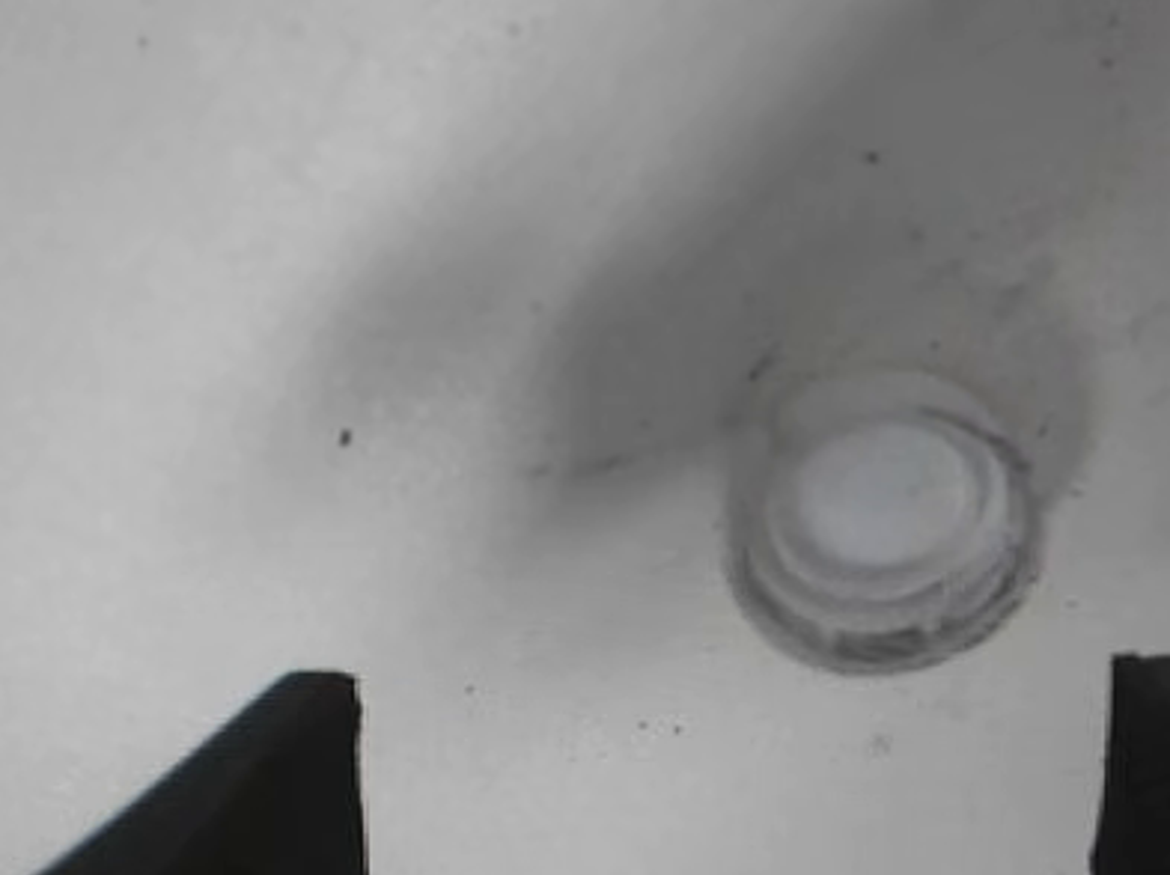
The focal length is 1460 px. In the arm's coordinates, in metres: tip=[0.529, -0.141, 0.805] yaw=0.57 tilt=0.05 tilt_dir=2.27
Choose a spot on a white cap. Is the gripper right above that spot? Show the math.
White cap: at (885, 522)
Where the gripper would land: (740, 611)
Gap right in the image ≈ 0.014 m
Gap up in the image ≈ 0.010 m
Image right, in the arm's axes = (cos(yaw), sin(yaw)) = (cos(0.57), sin(0.57)) = (0.842, 0.540)
Image up, in the arm's axes = (-sin(yaw), cos(yaw)) = (-0.540, 0.842)
Move = gap right * image right + gap up * image up = 0.014 * (0.842, 0.540) + 0.010 * (-0.540, 0.842) = (0.006, 0.016) m
Target = tip + move = (0.529, -0.141) + (0.006, 0.016) = (0.535, -0.125) m
Length of the move = sqrt(0.006^2 + 0.016^2) = 0.017 m
Lined up (within 0.02 m)? 0.017 < 0.02, so yes
